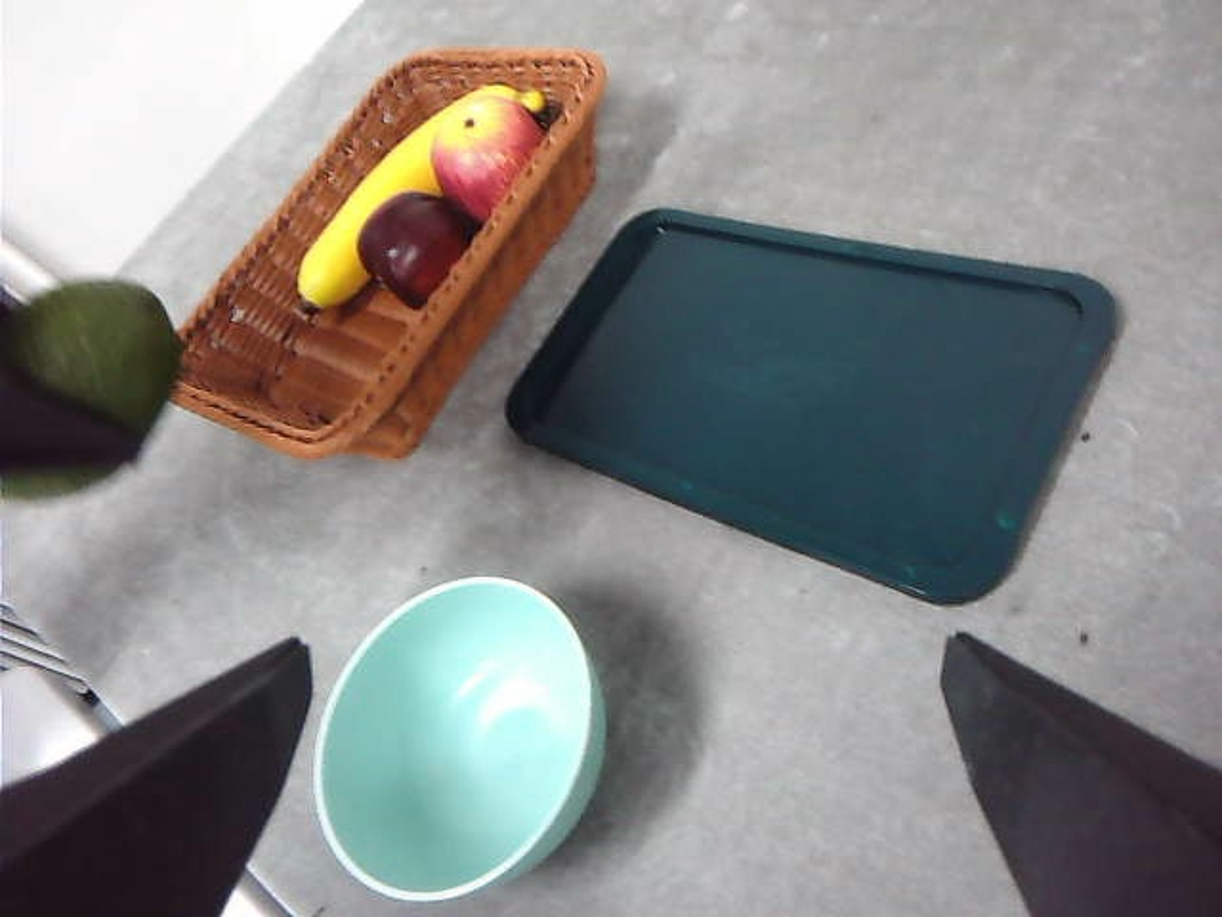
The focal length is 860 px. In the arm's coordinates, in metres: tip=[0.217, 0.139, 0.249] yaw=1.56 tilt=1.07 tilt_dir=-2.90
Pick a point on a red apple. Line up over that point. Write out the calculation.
Red apple: at (489, 138)
Going straight down, the gripper lands: below the image
Gap right in the image ≈ -0.142 m
Gap up in the image ≈ 0.391 m
Image right, in the arm's axes = (cos(yaw), sin(yaw)) = (cos(1.56), sin(1.56)) = (0.011, 1.000)
Image up, in the arm's axes = (-sin(yaw), cos(yaw)) = (-1.000, 0.011)
Move = gap right × image right + gap up × image up = -0.142 × (0.011, 1.000) + 0.391 × (-1.000, 0.011) = (-0.393, -0.138) m
Target = tip + move = (0.217, 0.139) + (-0.393, -0.138) = (-0.176, 0.001) m
Distance to move = √((-0.393)² + (-0.138)²) = 0.417 m
Lined up to begin with (within 0.02 m)? 0.417 ≥ 0.02, so no
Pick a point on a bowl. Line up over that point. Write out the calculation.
Bowl: at (461, 734)
Going straight down, the gripper lands: below the image
Gap right in the image ≈ -0.176 m
Gap up in the image ≈ 0.082 m
Image right, in the arm's axes = (cos(yaw), sin(yaw)) = (cos(1.56), sin(1.56)) = (0.011, 1.000)
Image up, in the arm's axes = (-sin(yaw), cos(yaw)) = (-1.000, 0.011)
Move = gap right × image right + gap up × image up = -0.176 × (0.011, 1.000) + 0.082 × (-1.000, 0.011) = (-0.084, -0.175) m
Target = tip + move = (0.217, 0.139) + (-0.084, -0.175) = (0.133, -0.036) m
Distance to move = √((-0.084)² + (-0.175)²) = 0.194 m
Lined up to begin with (within 0.02 m)? 0.194 ≥ 0.02, so no
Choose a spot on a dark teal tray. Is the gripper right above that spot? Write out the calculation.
Dark teal tray: at (860, 402)
Going straight down, the gripper lands: below the image
Gap right in the image ≈ 0.022 m
Gap up in the image ≈ 0.208 m
Image right, in the arm's axes = (cos(yaw), sin(yaw)) = (cos(1.56), sin(1.56)) = (0.011, 1.000)
Image up, in the arm's axes = (-sin(yaw), cos(yaw)) = (-1.000, 0.011)
Move = gap right × image right + gap up × image up = 0.022 × (0.011, 1.000) + 0.208 × (-1.000, 0.011) = (-0.208, 0.024) m
Target = tip + move = (0.217, 0.139) + (-0.208, 0.024) = (0.009, 0.163) m
Distance to move = √((-0.208)² + 0.024²) = 0.209 m
Lined up (within 0.02 m)? 0.209 ≥ 0.02, so no
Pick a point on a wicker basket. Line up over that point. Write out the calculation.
Wicker basket: at (375, 386)
Going straight down, the gripper lands: below the image
Gap right in the image ≈ -0.205 m
Gap up in the image ≈ 0.240 m
Image right, in the arm's axes = (cos(yaw), sin(yaw)) = (cos(1.56), sin(1.56)) = (0.011, 1.000)
Image up, in the arm's axes = (-sin(yaw), cos(yaw)) = (-1.000, 0.011)
Move = gap right × image right + gap up × image up = -0.205 × (0.011, 1.000) + 0.240 × (-1.000, 0.011) = (-0.242, -0.202) m
Target = tip + move = (0.217, 0.139) + (-0.242, -0.202) = (-0.025, -0.063) m
Distance to move = √((-0.242)² + (-0.202)²) = 0.315 m
Lined up to begin with (within 0.02 m)? 0.315 ≥ 0.02, so no
